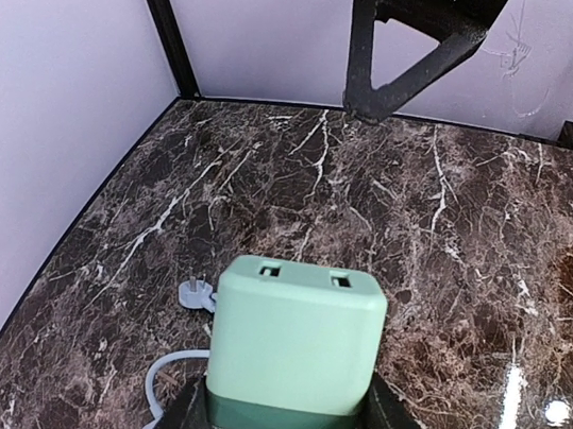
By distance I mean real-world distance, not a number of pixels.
Measure the spot at 403,66 to the spot at 103,405, straight line. Roughly is fine.
Answer: 0.61m
What depth would a depth sensor at the camera report for the spot at 388,415? Roughly is fine.
Answer: 0.07m
Which lies at a shorter distance from the camera: the spot at 228,381 or the spot at 103,405?
Answer: the spot at 228,381
Work out which of the spot at 384,264 and the spot at 272,32 is closer to the camera.
Answer: the spot at 384,264
Guess how far the spot at 403,66 is from the lens. Roughly is fine.
Answer: 0.52m
